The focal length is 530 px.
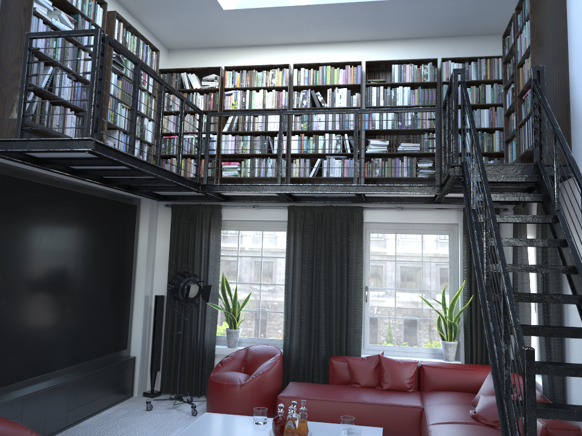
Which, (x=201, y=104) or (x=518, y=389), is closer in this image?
(x=518, y=389)

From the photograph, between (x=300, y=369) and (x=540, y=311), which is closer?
(x=540, y=311)

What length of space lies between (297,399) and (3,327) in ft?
9.12

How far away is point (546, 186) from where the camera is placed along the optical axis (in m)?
3.94

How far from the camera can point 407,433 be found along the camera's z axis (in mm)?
5217

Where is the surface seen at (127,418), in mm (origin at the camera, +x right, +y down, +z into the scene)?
(-1710, 2102, 5727)

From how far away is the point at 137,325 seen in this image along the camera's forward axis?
22.1ft

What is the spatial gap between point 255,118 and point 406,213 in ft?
7.23

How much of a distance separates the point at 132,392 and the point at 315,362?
7.39 ft

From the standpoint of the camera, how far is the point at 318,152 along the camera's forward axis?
6477 mm

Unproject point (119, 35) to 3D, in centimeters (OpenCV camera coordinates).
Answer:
(-179, -190, 550)

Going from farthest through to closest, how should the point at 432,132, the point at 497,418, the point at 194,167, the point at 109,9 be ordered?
the point at 194,167 > the point at 432,132 > the point at 109,9 > the point at 497,418

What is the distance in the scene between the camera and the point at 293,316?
6.49m

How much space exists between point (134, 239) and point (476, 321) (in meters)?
4.20

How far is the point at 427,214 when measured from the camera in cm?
642

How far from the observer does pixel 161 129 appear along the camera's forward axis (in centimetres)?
499

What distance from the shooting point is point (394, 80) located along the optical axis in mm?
6380

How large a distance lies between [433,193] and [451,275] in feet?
4.59

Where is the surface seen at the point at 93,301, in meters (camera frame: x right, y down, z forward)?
(-2.13, 0.90, 5.85)

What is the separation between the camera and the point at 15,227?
4.63 meters

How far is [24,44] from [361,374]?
4470 millimetres

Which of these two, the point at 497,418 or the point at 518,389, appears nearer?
the point at 497,418

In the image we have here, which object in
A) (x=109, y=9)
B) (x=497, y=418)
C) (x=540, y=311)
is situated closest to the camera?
(x=497, y=418)
